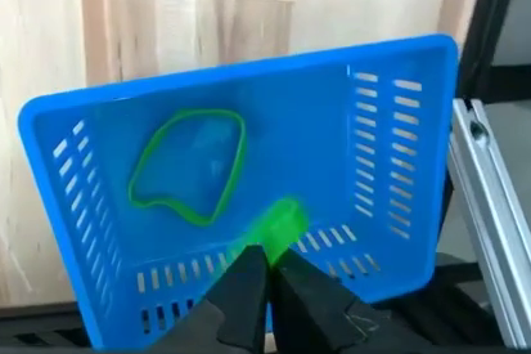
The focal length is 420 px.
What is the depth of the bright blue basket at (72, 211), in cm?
16.0
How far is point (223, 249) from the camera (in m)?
0.224
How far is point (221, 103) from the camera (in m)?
0.194
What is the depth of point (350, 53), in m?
0.139
